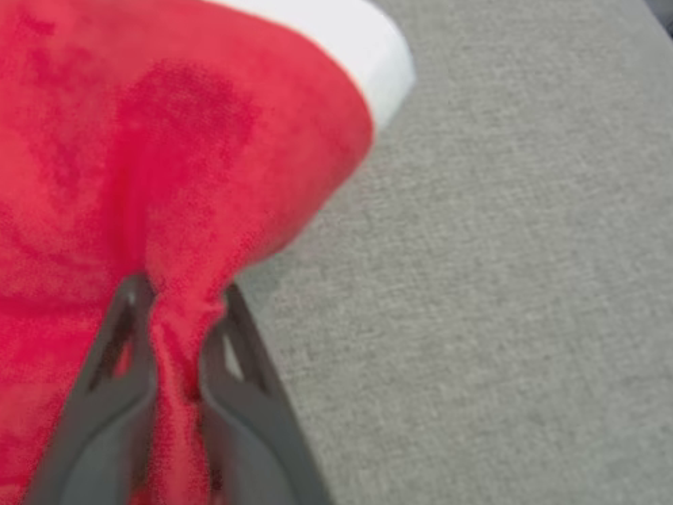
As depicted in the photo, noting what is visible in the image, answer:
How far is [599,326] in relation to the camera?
0.190m

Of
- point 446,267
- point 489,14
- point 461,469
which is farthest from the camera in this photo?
point 489,14

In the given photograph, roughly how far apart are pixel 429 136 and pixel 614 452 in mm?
93

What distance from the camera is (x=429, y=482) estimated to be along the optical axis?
156 mm

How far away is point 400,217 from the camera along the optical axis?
0.598 ft

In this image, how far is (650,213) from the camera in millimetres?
214

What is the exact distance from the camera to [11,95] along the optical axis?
139 millimetres

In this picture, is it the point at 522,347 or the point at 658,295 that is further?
the point at 658,295

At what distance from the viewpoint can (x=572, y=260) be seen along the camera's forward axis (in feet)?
0.644

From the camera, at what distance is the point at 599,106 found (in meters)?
0.226

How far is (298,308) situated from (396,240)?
0.111 feet

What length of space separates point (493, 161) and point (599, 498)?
91mm

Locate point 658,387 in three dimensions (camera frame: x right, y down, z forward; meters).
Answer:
(0.080, 0.034, 0.189)

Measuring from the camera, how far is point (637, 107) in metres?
0.233

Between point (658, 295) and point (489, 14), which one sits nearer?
point (658, 295)

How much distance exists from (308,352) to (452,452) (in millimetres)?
40

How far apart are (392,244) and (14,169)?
96 mm

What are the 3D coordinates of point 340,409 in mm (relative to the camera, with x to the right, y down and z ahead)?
(1, 36, 155)

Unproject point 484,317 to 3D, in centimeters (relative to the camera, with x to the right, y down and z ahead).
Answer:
(3.6, 1.6, 17.9)

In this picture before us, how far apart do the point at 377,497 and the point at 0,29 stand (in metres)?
0.137

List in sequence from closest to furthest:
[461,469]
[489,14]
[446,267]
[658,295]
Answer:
[461,469] → [446,267] → [658,295] → [489,14]

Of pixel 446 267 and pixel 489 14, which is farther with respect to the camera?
pixel 489 14

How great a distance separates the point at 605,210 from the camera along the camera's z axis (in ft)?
0.683
